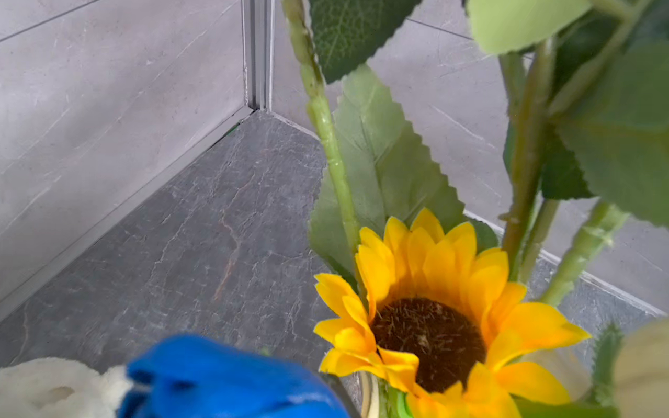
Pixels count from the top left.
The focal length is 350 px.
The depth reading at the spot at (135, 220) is 16.6 inches.
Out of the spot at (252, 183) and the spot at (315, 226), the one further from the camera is the spot at (252, 183).
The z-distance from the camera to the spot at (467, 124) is 19.6 inches.
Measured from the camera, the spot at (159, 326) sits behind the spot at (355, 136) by 8.4 inches.
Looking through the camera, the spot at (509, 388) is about 4.6 inches away.
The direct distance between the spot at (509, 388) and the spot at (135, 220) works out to 17.3 inches.
